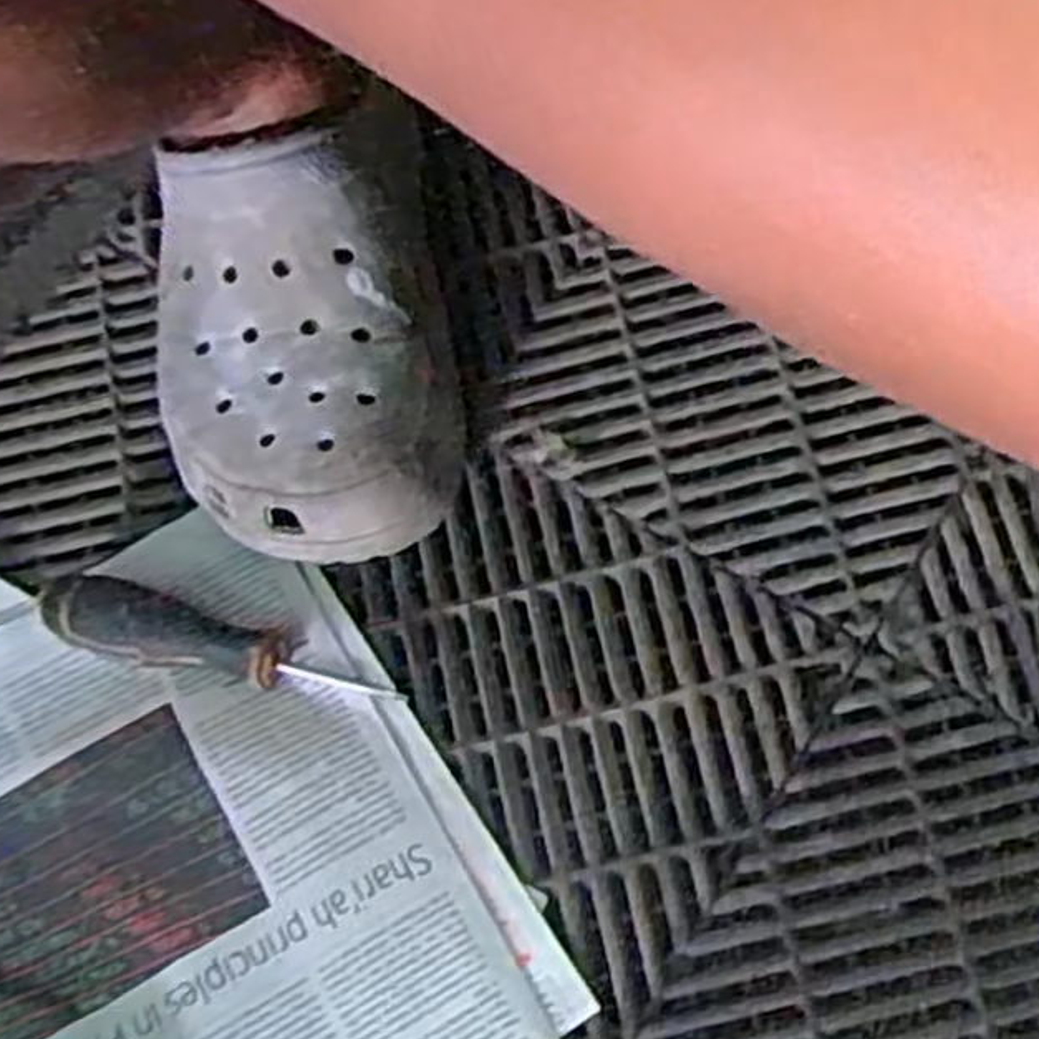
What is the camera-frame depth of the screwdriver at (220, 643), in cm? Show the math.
Edges: (36, 599), (395, 690)
Physical span parallel to the image plane ≈ 14.7 cm
Span in the image = √((395 - 36)² + (690 - 599)²) = 370 px
Focal length ≈ 1270 px
Depth = focal length · physical span / span in the image = 1270 · 14.7 / 370 = 50.5 cm
